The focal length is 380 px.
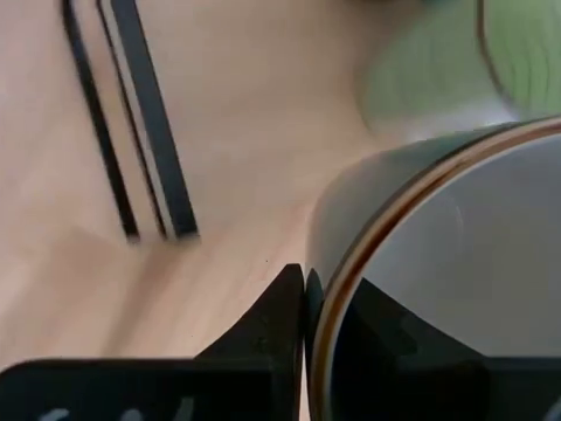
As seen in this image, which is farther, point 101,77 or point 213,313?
point 213,313

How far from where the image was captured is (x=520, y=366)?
0.113ft

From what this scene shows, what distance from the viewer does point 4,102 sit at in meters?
0.292

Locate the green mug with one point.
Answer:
[462, 63]

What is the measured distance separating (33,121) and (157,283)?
0.549 ft

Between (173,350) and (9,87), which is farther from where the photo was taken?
(173,350)

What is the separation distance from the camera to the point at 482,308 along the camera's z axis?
124 mm

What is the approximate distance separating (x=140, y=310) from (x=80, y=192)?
114mm

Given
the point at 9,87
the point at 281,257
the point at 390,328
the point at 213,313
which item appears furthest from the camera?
the point at 281,257

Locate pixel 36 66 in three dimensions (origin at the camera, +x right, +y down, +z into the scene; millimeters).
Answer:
(-196, -116, 303)

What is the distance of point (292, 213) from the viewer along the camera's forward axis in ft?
1.353

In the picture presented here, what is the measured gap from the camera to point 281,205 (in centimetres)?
40.5

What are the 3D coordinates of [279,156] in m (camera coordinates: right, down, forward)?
(-0.001, -0.058, 0.403)

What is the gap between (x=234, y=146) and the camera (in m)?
0.381

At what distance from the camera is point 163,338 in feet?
1.129

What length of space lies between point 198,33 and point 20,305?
0.274 metres

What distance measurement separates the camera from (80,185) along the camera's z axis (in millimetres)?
315

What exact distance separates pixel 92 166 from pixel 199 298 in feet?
0.498
